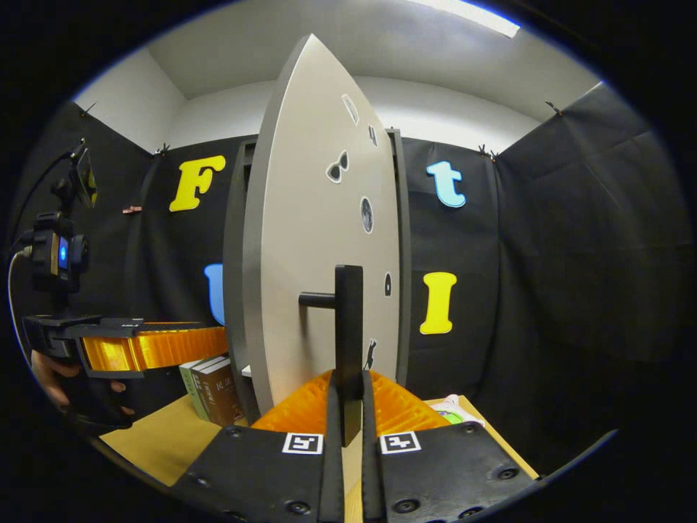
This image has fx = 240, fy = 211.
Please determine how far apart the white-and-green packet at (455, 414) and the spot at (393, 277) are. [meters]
That's roughly 0.553 meters.

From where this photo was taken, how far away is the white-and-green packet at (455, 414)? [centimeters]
I'd estimate 49.4 centimeters.

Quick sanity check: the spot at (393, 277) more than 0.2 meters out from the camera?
yes

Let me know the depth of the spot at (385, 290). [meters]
Maybe 0.330 meters.

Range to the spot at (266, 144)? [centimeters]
The depth is 12.1 centimeters.

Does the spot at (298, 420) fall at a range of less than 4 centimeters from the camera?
no

